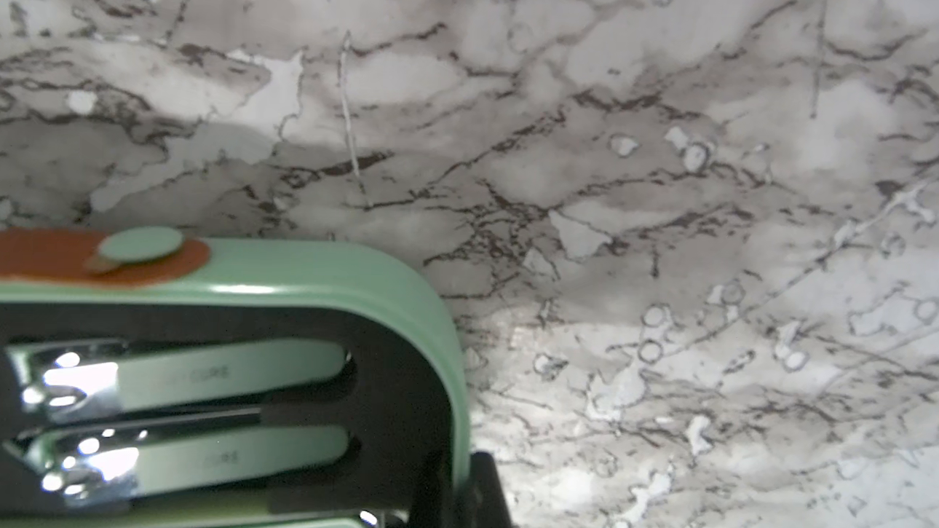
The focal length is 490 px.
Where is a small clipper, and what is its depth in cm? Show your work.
Pixel: (90, 379)
Endpoints: (19, 384), (345, 364)
Apparent size = sqrt((345 - 19)^2 + (384 - 364)^2) = 327 px
Actual size ≈ 5.1 cm
Depth = focal length * actual size / apparent size = 490 * 5.1 / 327 = 7.6 cm
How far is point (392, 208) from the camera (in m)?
0.096
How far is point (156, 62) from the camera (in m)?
0.087
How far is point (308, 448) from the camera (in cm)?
8.7
